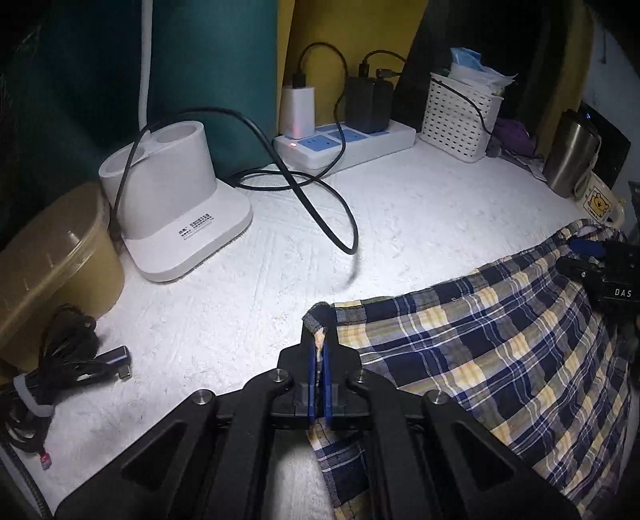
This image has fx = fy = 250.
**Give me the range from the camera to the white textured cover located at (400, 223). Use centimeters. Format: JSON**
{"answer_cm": 19.3}

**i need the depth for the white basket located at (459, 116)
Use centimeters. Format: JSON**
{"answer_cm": 25.1}

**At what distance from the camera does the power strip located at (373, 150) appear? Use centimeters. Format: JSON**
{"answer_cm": 25.6}

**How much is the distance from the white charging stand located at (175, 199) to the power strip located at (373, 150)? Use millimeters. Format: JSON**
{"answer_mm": 213}

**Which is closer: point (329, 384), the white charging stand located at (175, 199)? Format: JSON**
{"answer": "point (329, 384)"}

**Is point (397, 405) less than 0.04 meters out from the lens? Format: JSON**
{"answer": false}

